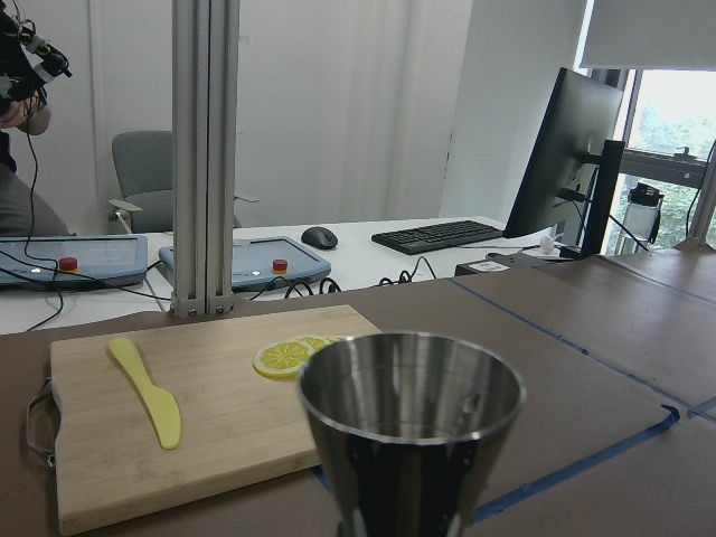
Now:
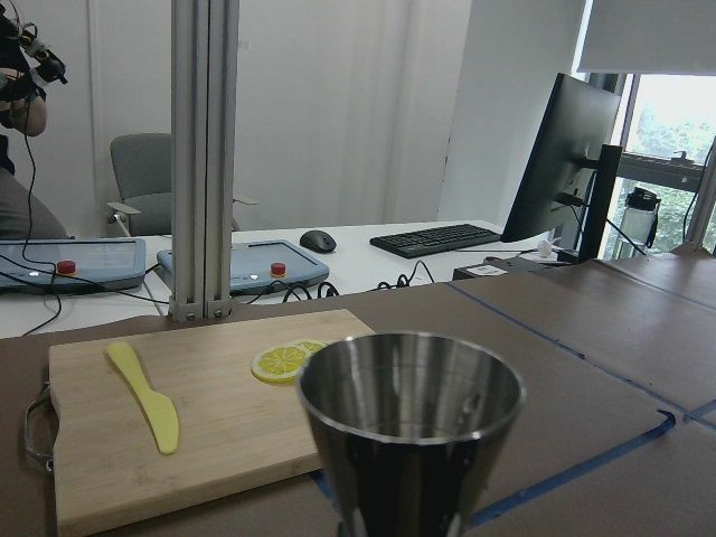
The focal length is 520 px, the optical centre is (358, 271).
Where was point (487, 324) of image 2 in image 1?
[489, 320]
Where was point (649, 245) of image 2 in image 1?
[652, 241]
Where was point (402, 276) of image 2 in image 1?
[404, 272]
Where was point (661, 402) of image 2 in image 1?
[665, 397]
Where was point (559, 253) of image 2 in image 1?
[562, 249]
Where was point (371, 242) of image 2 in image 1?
[373, 238]
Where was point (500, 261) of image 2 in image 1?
[502, 257]
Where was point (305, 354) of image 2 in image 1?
[308, 349]
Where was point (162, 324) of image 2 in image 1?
[164, 320]
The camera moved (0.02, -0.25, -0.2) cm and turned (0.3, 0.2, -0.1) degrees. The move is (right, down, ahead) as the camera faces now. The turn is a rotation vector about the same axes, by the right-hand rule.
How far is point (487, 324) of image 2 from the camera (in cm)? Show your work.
Match in image 1: (489, 320)
Lens distortion: small
With the camera's turn undone = (489, 320) rotated by (-0.3, -0.2, 0.1) degrees = (487, 323)
Shift in y = 323 - 324 = -1 px, too small to triangulate
Estimated depth: about 70.8 cm
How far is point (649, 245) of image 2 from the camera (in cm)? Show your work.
Match in image 1: (652, 241)
Lens distortion: small
With the camera's turn undone = (652, 241) rotated by (-0.3, -0.2, 0.1) degrees = (650, 244)
Shift in x = 650 - 649 = 1 px, too small to triangulate
Estimated depth: about 128.6 cm
